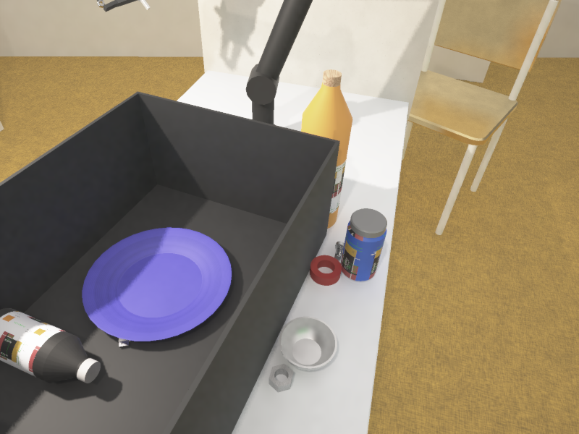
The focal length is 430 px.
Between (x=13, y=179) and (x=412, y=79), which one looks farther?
(x=412, y=79)

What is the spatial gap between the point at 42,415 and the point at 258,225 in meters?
0.469

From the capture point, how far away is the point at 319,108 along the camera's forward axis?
2.310 feet

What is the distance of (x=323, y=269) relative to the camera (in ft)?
2.587

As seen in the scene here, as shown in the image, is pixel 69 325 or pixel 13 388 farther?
pixel 69 325

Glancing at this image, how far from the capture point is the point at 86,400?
59.0 cm

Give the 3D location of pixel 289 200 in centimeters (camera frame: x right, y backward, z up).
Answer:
(0.1, -82.8, 3.2)

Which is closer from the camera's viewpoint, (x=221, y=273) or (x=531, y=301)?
(x=221, y=273)

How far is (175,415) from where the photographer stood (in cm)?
36.9

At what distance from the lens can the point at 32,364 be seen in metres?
0.570

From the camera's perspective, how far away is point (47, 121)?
2265 mm

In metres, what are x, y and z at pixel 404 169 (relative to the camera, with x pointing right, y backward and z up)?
(0.565, -2.085, 0.232)

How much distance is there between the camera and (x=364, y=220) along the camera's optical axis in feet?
2.316

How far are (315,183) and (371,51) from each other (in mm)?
769

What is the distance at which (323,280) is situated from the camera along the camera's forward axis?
75.1 centimetres

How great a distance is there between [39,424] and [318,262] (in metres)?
0.478

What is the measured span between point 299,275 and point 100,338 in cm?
32.8
